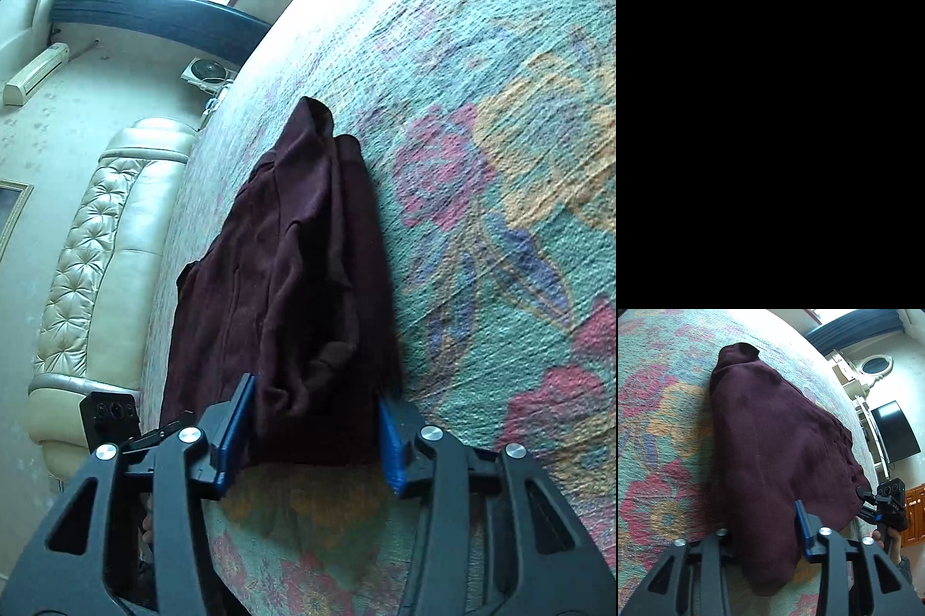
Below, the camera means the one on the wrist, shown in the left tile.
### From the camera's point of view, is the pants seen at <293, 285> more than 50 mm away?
yes

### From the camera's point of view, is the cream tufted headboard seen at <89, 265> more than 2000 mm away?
no

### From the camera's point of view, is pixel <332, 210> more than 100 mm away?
yes

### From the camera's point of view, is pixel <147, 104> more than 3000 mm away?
no

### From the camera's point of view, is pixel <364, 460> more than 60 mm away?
yes

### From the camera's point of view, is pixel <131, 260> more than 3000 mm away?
no

